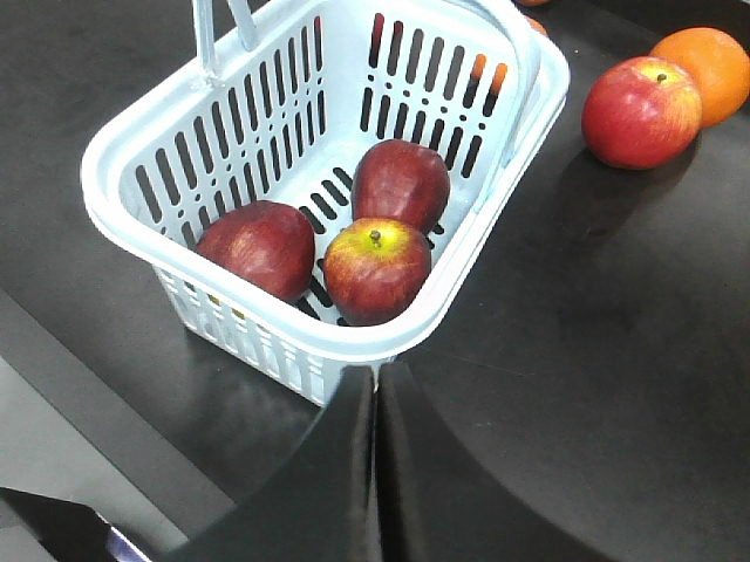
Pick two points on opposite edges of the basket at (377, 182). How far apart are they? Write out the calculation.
True size ≈ 19.8 cm
Edge pixels: (183, 66), (483, 245)
Apparent size = √((483 − 183)² + (245 − 66)²) = 349 px
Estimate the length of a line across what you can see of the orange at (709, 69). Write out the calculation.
True size ≈ 9.0 cm
Edge pixels: (682, 31), (737, 109)
Apparent size = √((737 − 682)² + (109 − 31)²) = 95 px
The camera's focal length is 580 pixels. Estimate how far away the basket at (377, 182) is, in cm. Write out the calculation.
Depth = focal length × true size ÷ apparent size = 580 × 19.8 ÷ 349 = 32.9 cm
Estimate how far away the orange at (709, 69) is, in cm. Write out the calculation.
Depth = focal length × true size ÷ apparent size = 580 × 9.0 ÷ 95 = 54.9 cm
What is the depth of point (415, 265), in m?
0.367
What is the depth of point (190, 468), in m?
0.290
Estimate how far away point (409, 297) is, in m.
0.366
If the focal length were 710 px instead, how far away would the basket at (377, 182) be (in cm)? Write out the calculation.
Depth = focal length × true size ÷ apparent size = 710 × 19.8 ÷ 349 = 40.3 cm
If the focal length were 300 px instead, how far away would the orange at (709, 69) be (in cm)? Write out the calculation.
Depth = focal length × true size ÷ apparent size = 300 × 9.0 ÷ 95 = 28.4 cm
